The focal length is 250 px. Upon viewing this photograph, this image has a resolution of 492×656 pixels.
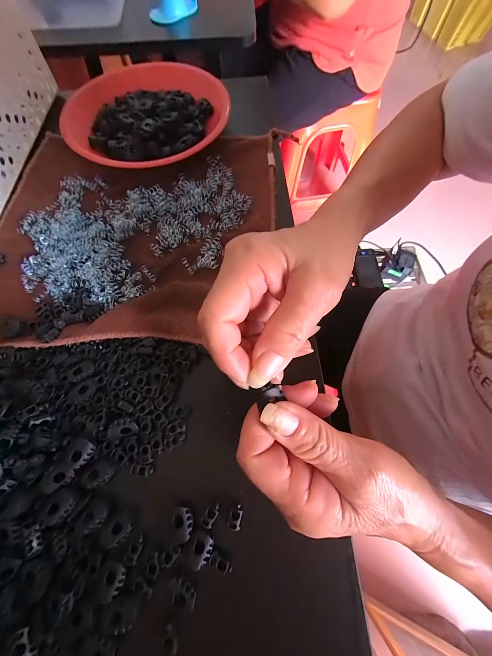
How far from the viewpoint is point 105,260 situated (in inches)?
9.66

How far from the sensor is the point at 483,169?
229mm

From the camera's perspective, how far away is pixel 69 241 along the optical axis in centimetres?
25.1

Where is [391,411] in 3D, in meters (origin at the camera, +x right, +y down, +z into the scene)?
(0.169, 0.097, 0.290)

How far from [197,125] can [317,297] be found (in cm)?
30.5

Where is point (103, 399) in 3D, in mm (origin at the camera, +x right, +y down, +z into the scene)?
(-117, 59, 205)

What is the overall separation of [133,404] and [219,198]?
225 millimetres

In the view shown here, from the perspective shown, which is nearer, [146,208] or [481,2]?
[146,208]

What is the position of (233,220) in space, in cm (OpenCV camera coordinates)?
(-1.3, -11.4, 26.4)

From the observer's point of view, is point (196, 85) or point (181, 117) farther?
point (196, 85)

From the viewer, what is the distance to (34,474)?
0.577 ft

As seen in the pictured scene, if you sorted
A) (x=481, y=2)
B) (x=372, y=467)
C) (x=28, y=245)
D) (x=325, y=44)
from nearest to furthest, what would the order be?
(x=372, y=467) < (x=28, y=245) < (x=325, y=44) < (x=481, y=2)

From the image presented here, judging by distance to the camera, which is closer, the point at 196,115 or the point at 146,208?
the point at 146,208

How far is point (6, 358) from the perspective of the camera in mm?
210

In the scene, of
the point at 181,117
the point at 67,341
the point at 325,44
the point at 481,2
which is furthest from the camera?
the point at 481,2

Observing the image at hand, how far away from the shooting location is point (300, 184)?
4.388ft

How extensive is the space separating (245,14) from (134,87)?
0.616m

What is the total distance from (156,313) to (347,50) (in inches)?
33.28

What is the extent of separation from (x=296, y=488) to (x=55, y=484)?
17.1 centimetres

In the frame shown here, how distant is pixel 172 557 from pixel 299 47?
1.026 metres

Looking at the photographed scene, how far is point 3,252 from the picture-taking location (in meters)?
0.259

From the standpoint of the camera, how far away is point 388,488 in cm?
12.4

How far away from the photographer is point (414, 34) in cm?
166.6
